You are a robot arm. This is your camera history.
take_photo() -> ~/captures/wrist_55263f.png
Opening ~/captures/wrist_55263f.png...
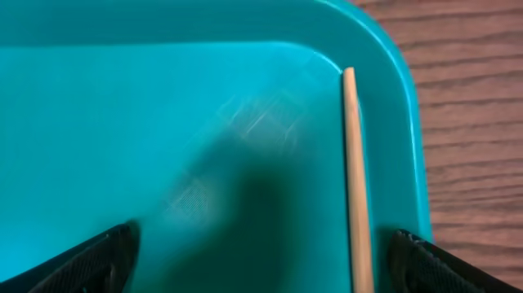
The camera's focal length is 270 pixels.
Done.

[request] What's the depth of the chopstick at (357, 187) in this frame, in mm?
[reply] 102 mm
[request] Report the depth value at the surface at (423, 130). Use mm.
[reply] 113 mm
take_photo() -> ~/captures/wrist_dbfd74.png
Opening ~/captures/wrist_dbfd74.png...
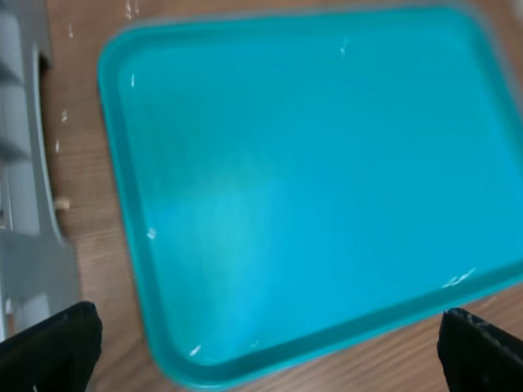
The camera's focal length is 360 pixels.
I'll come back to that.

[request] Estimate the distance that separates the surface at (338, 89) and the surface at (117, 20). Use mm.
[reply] 216 mm
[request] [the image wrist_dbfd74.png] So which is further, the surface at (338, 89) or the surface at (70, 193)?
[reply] the surface at (338, 89)
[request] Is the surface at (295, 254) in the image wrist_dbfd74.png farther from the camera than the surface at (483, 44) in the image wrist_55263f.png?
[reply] yes
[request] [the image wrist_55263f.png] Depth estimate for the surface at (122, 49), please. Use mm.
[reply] 106 mm
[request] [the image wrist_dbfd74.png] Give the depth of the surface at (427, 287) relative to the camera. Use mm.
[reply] 323 mm
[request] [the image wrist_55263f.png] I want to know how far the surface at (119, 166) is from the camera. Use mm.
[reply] 102 mm
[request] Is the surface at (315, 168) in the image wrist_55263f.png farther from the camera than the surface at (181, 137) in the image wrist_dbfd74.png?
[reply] no
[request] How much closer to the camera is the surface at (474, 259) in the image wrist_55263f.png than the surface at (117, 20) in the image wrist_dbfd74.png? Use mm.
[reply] 214 mm
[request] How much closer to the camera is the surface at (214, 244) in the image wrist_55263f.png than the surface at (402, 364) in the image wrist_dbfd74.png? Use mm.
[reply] 202 mm
